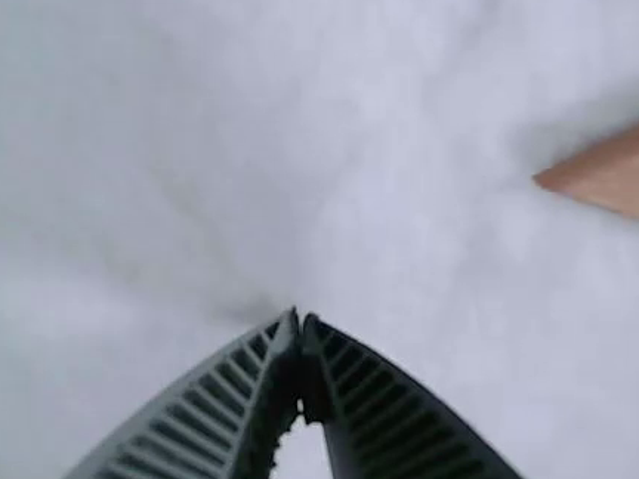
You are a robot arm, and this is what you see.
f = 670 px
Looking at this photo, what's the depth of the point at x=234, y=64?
Approx. 10.7 cm
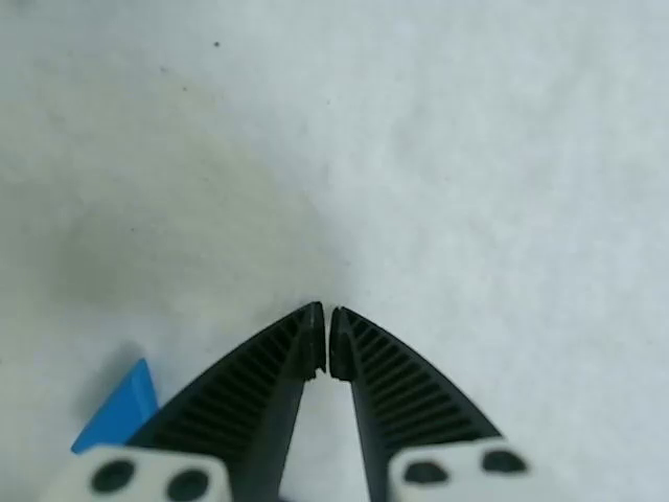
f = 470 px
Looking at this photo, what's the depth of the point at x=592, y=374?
Approx. 12.5 cm
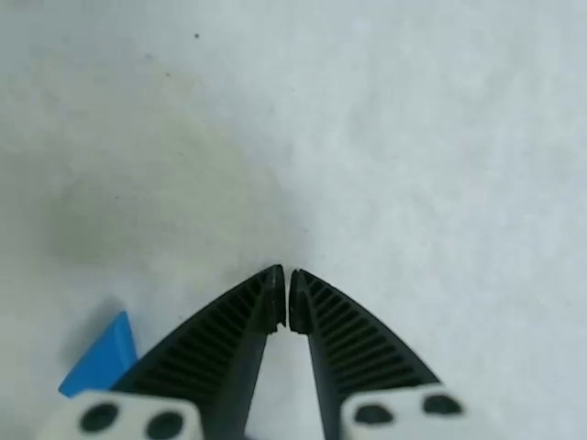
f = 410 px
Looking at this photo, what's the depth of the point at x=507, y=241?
Approx. 11.4 cm
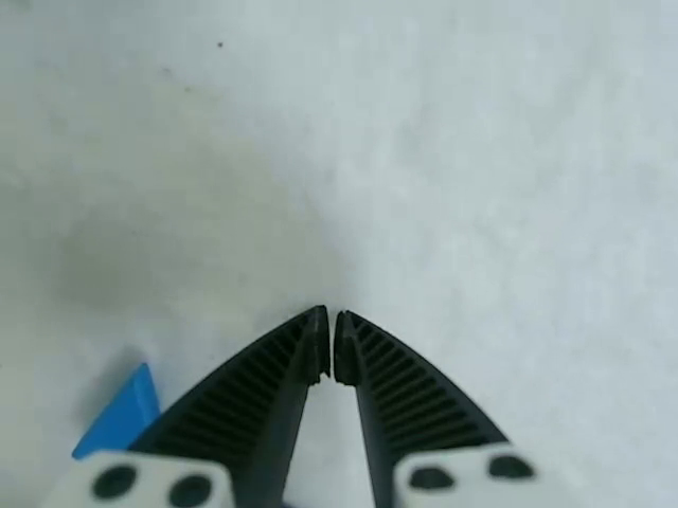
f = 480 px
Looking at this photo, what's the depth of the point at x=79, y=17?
Approx. 10.0 cm
